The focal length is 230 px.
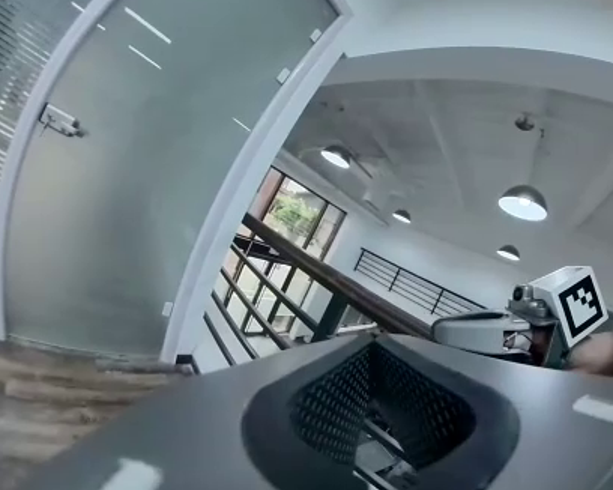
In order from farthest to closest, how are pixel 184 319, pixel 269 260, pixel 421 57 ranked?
pixel 269 260, pixel 184 319, pixel 421 57

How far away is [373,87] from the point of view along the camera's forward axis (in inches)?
110.14

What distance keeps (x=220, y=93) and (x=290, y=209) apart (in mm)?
4730

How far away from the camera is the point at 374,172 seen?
13.523ft

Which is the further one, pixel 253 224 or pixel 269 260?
pixel 269 260

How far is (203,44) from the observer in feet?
2.61

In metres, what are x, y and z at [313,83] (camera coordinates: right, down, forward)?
(-0.009, -0.894, 1.111)

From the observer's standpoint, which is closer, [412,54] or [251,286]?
[412,54]

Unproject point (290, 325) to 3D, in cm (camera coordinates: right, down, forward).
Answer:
(-53.7, 243.0, 694.7)

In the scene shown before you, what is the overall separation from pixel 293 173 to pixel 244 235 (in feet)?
5.80

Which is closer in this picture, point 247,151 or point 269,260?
point 247,151

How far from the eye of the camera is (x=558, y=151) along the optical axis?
66.98 inches

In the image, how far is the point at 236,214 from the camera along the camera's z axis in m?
1.21

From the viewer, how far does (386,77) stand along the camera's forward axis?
1.12 metres

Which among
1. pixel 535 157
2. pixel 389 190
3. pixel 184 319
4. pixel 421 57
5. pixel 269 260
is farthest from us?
pixel 269 260

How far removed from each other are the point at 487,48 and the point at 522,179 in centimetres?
361.3

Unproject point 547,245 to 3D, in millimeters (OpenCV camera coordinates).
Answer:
(5587, 153, 3431)

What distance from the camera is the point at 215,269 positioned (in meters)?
1.26

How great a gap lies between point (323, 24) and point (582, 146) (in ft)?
11.21

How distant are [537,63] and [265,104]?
1306 mm

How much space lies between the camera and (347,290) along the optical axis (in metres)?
0.80

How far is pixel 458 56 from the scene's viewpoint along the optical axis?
69.2 centimetres

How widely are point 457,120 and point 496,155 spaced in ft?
3.11
